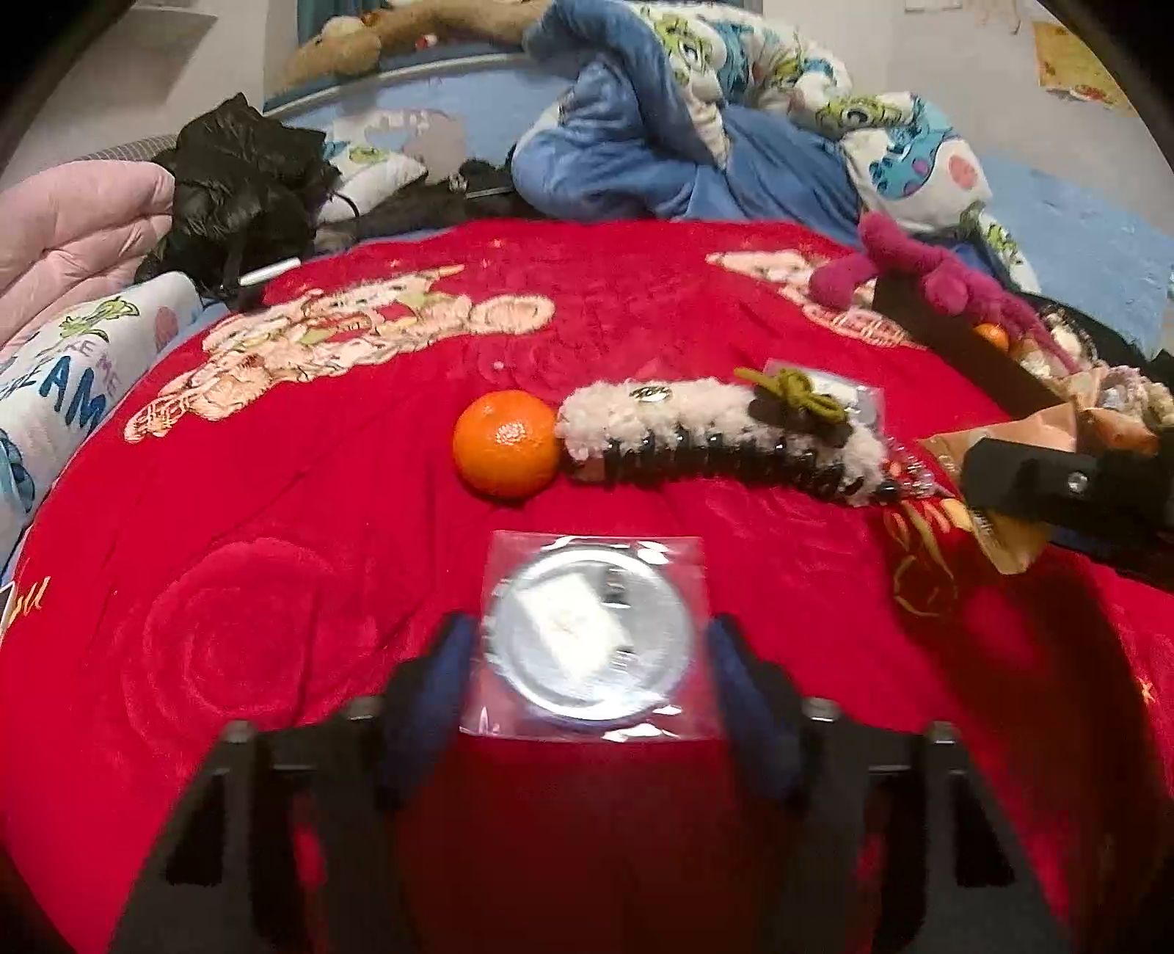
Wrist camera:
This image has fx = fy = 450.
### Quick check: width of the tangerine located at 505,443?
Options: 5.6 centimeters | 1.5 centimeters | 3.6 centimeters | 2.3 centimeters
3.6 centimeters

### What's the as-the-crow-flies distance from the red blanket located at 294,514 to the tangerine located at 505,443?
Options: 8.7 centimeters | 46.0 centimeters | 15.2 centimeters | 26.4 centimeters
8.7 centimeters

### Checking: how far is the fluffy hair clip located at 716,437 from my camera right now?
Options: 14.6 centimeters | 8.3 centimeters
14.6 centimeters

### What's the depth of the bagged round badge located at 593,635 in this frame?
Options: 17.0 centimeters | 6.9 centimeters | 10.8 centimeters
10.8 centimeters

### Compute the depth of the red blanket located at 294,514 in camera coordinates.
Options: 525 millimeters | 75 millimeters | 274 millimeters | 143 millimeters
143 millimeters

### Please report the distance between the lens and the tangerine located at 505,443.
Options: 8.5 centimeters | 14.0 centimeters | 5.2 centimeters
14.0 centimeters

